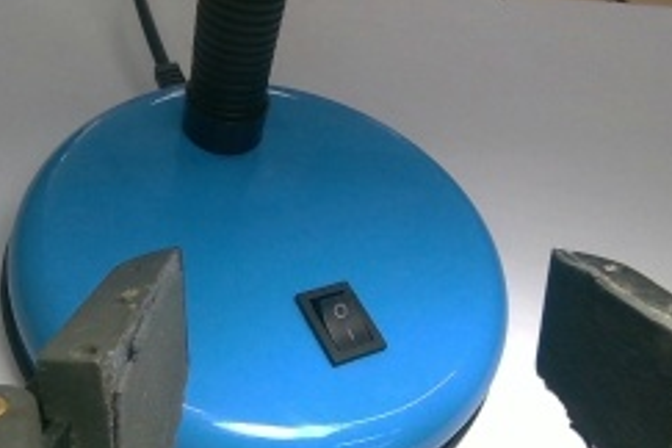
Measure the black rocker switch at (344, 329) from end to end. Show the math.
Real size ≈ 1.9 cm
Opposite edges: (322, 288), (359, 356)
Apparent size = √((359 - 322)² + (356 - 288)²) = 77 px
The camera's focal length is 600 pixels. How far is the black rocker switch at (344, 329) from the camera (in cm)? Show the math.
Depth = focal length · real size / apparent size = 600 · 1.9 / 77 = 14.8 cm
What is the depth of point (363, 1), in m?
0.30
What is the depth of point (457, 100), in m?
0.27
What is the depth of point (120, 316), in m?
0.08
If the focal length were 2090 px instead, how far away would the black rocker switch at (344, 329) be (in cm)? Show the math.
Depth = focal length · real size / apparent size = 2090 · 1.9 / 77 = 51.6 cm
